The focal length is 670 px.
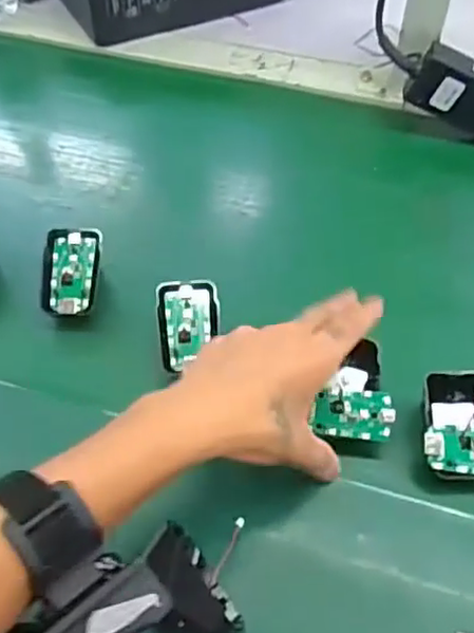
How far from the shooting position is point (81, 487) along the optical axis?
30.0 centimetres

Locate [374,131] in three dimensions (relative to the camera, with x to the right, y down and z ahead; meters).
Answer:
(0.137, -0.184, 0.672)

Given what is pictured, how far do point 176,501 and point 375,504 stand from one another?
0.13m

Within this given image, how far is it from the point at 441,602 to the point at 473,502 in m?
0.07

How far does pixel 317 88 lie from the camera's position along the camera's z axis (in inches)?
26.87

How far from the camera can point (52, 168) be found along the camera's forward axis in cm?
63.4

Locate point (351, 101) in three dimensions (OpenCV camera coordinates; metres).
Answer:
(0.114, -0.213, 0.671)

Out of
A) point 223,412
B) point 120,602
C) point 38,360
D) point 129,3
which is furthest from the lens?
point 129,3

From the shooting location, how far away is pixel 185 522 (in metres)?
0.41

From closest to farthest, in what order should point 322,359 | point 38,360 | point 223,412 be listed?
point 223,412 → point 322,359 → point 38,360

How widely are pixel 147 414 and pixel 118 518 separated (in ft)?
0.17

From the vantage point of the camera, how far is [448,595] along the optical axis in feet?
1.31

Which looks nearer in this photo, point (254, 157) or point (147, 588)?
point (147, 588)

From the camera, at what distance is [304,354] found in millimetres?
385

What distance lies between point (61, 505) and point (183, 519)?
132mm

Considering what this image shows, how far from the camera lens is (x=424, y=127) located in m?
0.66

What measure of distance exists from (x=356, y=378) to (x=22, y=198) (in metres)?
0.36

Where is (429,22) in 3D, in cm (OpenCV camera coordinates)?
(17.3, -26.4, 60.8)

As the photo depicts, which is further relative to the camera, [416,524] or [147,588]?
[416,524]

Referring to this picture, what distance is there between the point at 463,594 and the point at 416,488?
71 millimetres

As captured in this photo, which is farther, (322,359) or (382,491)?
(382,491)

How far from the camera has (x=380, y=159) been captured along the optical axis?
26.73 inches

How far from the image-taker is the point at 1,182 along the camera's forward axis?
623 millimetres
